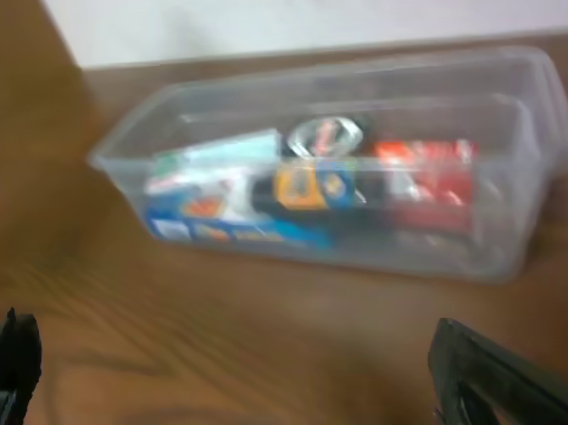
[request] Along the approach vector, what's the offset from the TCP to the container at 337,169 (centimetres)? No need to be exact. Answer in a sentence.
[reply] For the fingertips to be even with the container at 337,169, the arm must advance 14cm.
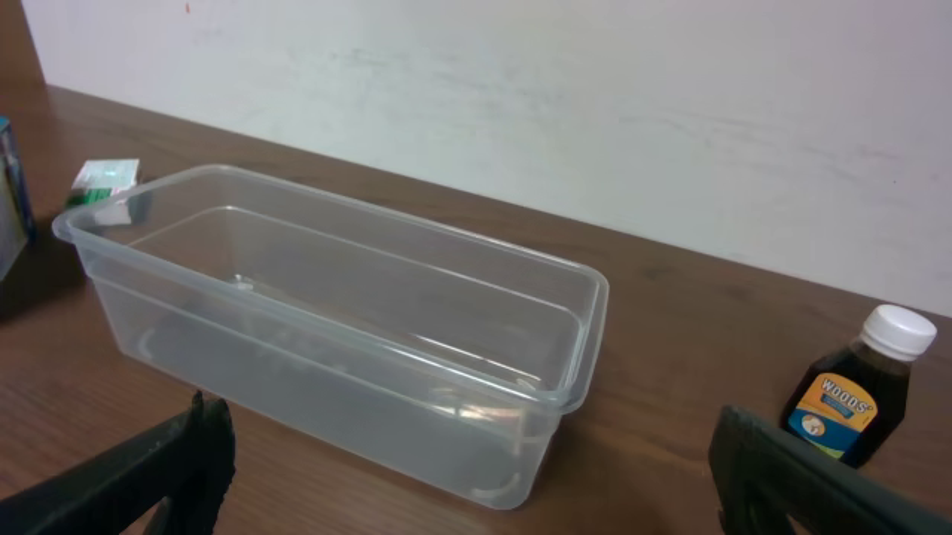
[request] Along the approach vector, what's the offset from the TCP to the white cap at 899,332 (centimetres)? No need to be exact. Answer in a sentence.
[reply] For the fingertips to be even with the white cap at 899,332, the arm must advance 16cm.
